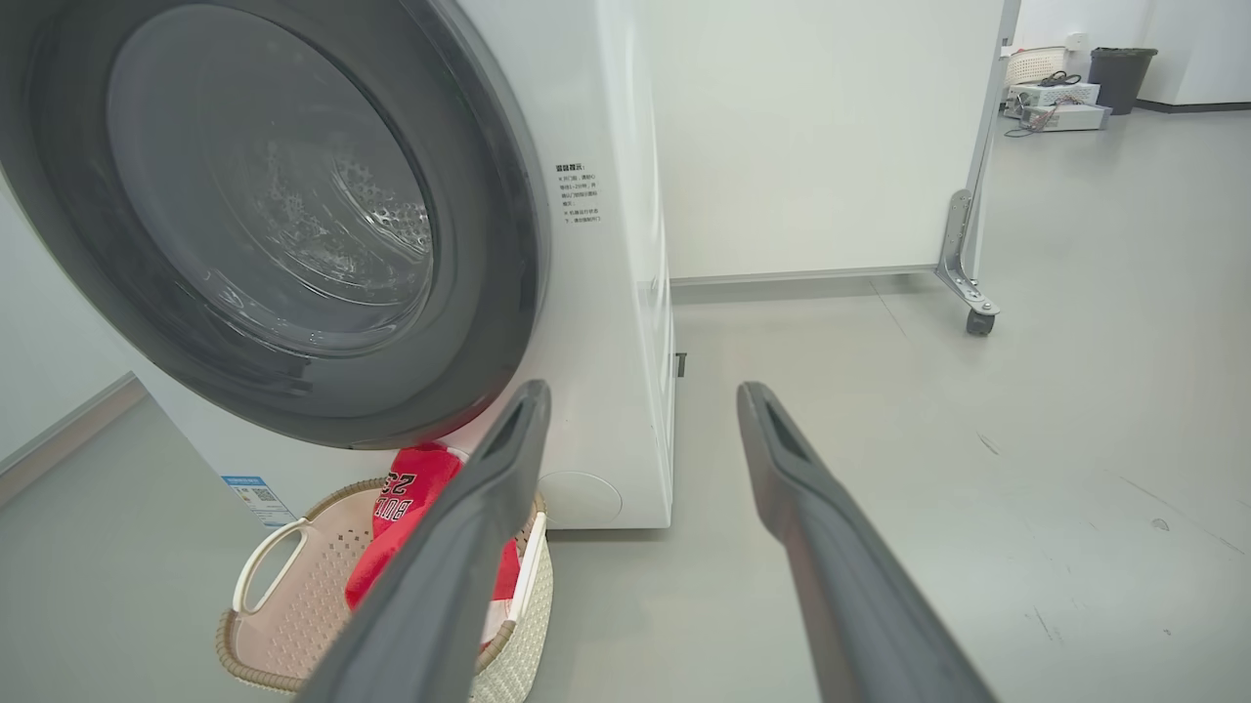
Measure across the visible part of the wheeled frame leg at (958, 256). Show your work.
True span ≈ 24.4 cm
Edges: (948, 210), (977, 335)
Span in the image = √((977 - 948)² + (335 - 210)²) = 128 px
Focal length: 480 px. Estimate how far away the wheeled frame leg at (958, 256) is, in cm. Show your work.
Distance from the camera = focal length × true span / span in the image = 480 × 24.4 / 128 = 91.5 cm
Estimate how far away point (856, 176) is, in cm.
86.7
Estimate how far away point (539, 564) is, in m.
0.438
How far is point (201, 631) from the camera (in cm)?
54.0
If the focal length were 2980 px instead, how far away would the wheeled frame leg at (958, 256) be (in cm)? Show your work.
Distance from the camera = focal length × true span / span in the image = 2980 × 24.4 / 128 = 568.1 cm
